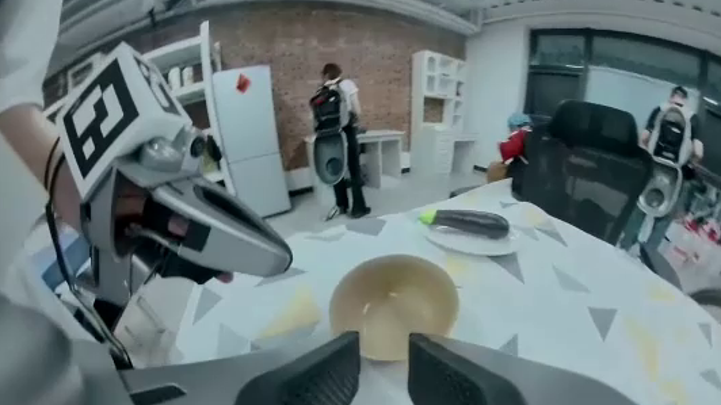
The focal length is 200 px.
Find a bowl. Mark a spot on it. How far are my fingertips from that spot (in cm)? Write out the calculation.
Where the fingertips would meet: at (372, 329), depth: about 10.7 cm
Bowl: at (389, 297), depth: about 22.4 cm
Ahead = object depth - fingertip depth = 22.4 - 10.7 = 11.7 cm
Right of the fingertips: about 1.2 cm
Down from the fingertips: about 1.9 cm
Total distance = sqrt(ahead^2 + right^2 + down^2) = sqrt(11.7^2 + 1.2^2 + 1.9^2) = 11.9 cm
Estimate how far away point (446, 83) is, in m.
2.831
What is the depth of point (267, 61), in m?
1.773
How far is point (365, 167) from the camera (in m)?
2.874
